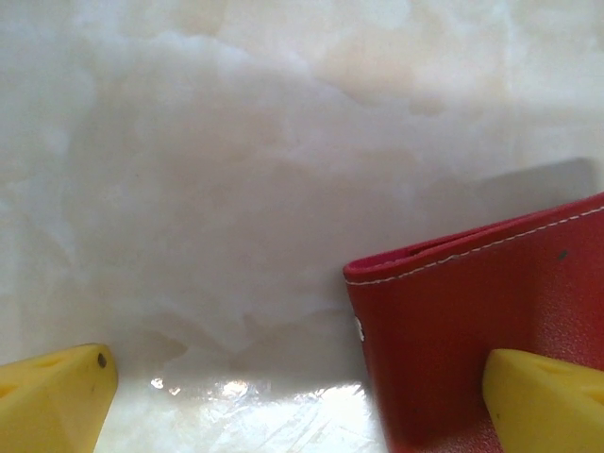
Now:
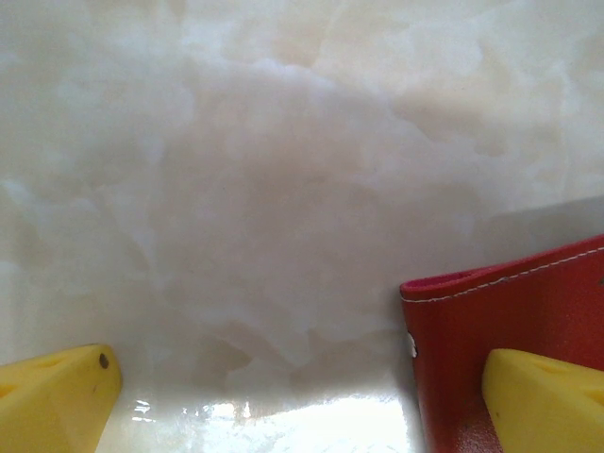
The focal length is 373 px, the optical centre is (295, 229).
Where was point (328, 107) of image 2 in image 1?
[241, 78]
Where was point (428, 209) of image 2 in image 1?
[362, 179]
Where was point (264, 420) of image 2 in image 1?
[207, 408]
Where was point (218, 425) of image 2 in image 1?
[160, 415]
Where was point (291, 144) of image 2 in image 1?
[204, 122]
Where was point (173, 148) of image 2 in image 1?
[79, 137]
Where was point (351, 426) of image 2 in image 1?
[299, 409]
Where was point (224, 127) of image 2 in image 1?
[130, 110]
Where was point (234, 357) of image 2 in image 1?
[169, 347]
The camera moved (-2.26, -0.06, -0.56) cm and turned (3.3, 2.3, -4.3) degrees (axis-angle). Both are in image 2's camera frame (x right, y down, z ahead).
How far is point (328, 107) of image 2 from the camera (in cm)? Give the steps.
In image 1: (241, 78)
Lens distortion: small
Without the rotation = (241, 78) rotated by (-3.3, -2.3, 4.3) degrees = (237, 98)
Parallax in x = 237 - 328 = -91 px
Pixels from centre = 237 - 295 = -58 px
Depth = (focal length × move right - pixels from centre × move ahead) / parallax = (373 × (-2.26) - (-58) × (-0.56)) / (-91) = (-842.98 - 32.48) / (-91) = -875.46 / (-91) = 9.6 cm
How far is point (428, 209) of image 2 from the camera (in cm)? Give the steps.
In image 1: (362, 179)
Lens distortion: small
Without the rotation = (362, 179) rotated by (-3.3, -2.3, 4.3) degrees = (349, 205)
Parallax in x = 349 - 428 = -79 px
Pixels from centre = 349 - 295 = 54 px
Depth = (focal length × move right - pixels from centre × move ahead) / parallax = (373 × (-2.26) - 54 × (-0.56)) / (-79) = (-842.98 - (-30.24)) / (-79) = -812.74 / (-79) = 10.3 cm
